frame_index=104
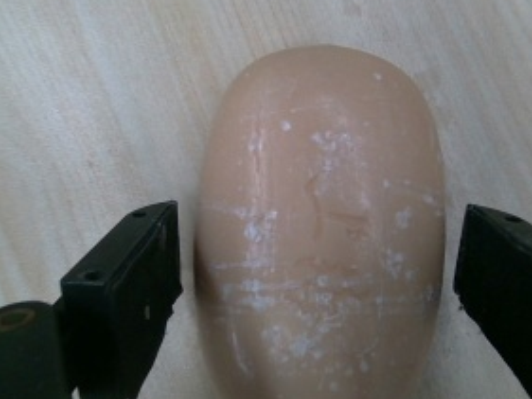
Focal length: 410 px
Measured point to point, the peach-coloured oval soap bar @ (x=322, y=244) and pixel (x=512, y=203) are 64 mm apart.
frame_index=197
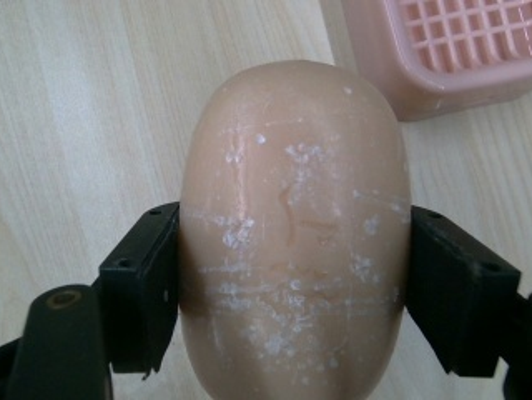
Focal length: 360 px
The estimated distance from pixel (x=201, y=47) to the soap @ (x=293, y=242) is 130 mm.
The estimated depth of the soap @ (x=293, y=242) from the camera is 69 mm.
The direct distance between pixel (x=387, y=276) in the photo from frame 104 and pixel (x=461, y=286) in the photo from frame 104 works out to 18 mm.
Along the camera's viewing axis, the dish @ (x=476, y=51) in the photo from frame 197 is 154 mm out.
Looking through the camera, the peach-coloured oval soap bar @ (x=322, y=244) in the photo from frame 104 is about 87 mm away.
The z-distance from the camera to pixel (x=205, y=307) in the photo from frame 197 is 75 mm.
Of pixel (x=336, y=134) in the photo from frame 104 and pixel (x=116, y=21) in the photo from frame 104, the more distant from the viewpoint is pixel (x=116, y=21) in the photo from frame 104.
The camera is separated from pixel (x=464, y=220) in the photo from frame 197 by 170 mm.
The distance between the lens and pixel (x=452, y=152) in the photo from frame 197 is 171 mm.
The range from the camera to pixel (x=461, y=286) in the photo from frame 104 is 91 mm.
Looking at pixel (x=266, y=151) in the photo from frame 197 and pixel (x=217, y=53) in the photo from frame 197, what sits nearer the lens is pixel (x=266, y=151) in the photo from frame 197.
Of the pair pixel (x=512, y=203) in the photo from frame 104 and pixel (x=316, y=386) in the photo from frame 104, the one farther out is pixel (x=512, y=203) in the photo from frame 104.
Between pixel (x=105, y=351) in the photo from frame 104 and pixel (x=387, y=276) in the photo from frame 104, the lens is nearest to pixel (x=105, y=351) in the photo from frame 104.
